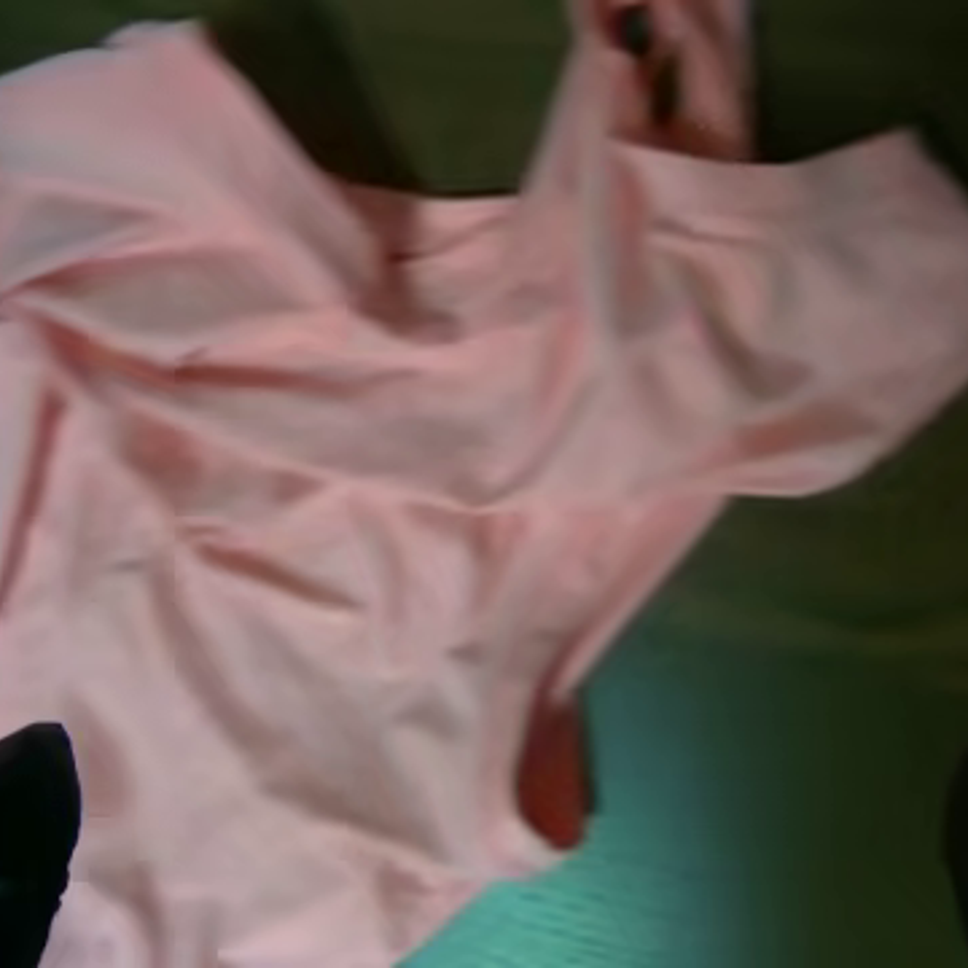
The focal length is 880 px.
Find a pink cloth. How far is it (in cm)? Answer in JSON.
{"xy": [224, 455], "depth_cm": 36.4}
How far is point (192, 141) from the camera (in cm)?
36.9
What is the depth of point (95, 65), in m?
0.383
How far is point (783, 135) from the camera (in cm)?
31.0
